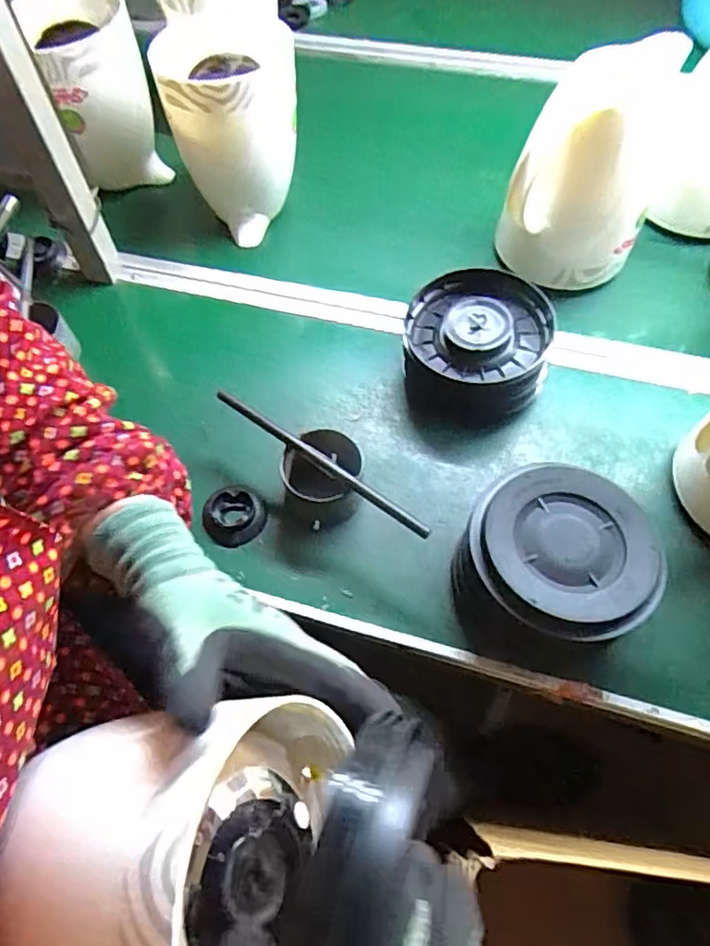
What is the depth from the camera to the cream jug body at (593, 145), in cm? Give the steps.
Opposite edges: (655, 33), (569, 292)
Actual size parallel to the image plane ≈ 25.5 cm
Size in the image = √((655 − 569)² + (292 − 33)²) = 273 px
Focal length ≈ 590 px
Distance = focal length × actual size ÷ size in the image = 590 × 25.5 ÷ 273 = 55.1 cm
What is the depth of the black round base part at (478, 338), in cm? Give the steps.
Opposite edges: (478, 268), (478, 427)
Actual size parallel to the image plane ≈ 15.0 cm
Size in the image = 427 − 268 = 159 px
Distance = focal length × actual size ÷ size in the image = 590 × 15.0 ÷ 159 = 55.7 cm
